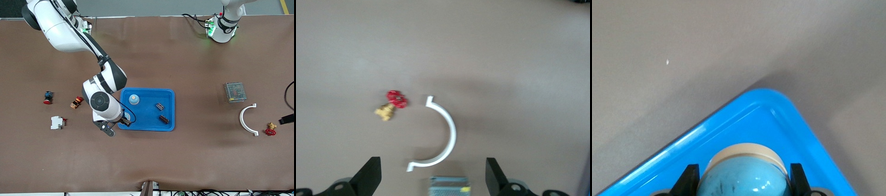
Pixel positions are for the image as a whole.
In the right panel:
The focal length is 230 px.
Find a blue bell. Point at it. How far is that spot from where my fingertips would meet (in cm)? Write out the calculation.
Where the fingertips would meet: at (744, 173), depth ~ 16.4 cm
Blue bell: at (744, 192), depth ~ 11.9 cm
Ahead = object depth - fingertip depth = 11.9 - 16.4 = -4.5 cm
Right of the fingertips ~ 0.3 cm
Down from the fingertips ~ -0.6 cm
Distance = sqrt(ahead**2 + right**2 + down**2) = sqrt((-4.5)**2 + 0.3**2 + (-0.6)**2) = 4.5 cm
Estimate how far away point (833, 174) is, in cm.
23.7
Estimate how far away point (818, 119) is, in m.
0.26
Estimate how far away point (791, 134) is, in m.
0.24
